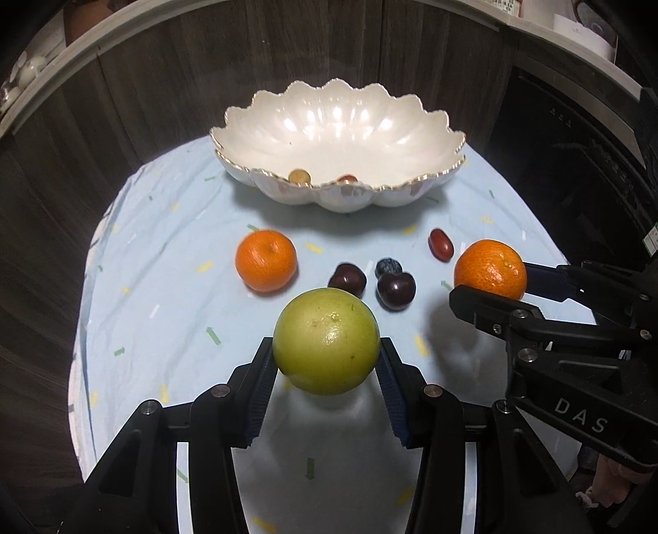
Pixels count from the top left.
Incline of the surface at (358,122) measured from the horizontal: 39°
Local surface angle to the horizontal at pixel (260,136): 45°
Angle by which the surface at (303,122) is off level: 42°
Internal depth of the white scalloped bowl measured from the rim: 6.2 cm
